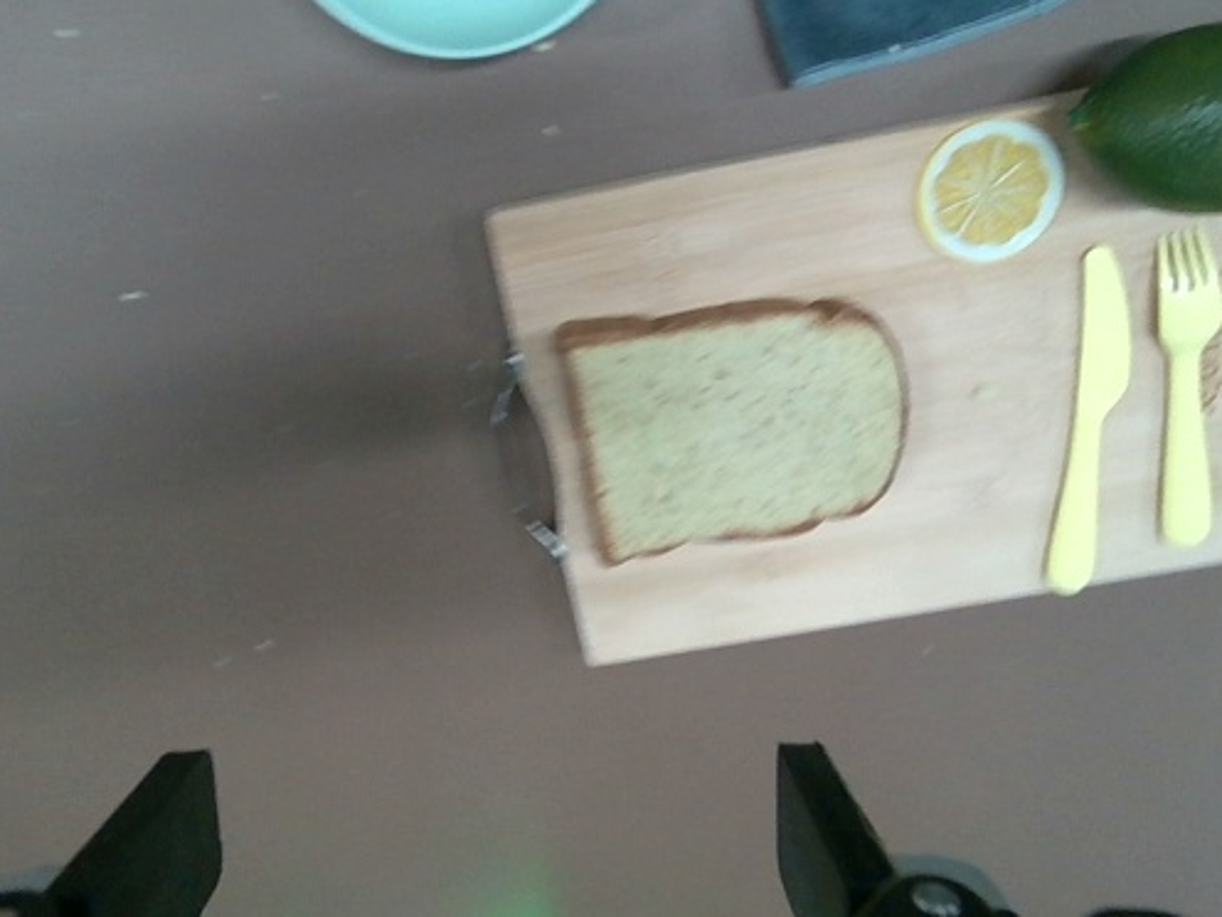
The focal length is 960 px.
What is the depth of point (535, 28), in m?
0.328
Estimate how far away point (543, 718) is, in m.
0.518
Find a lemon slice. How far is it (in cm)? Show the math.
Position in the image: (991, 186)
Opposite edges: (917, 191), (1063, 191)
Span in pixels = 1063 - 917 = 146 px
Actual span ≈ 5.9 cm
Depth = focal length × actual span / span in pixels = 960 × 5.9 / 146 = 38.8 cm
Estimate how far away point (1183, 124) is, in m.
0.326
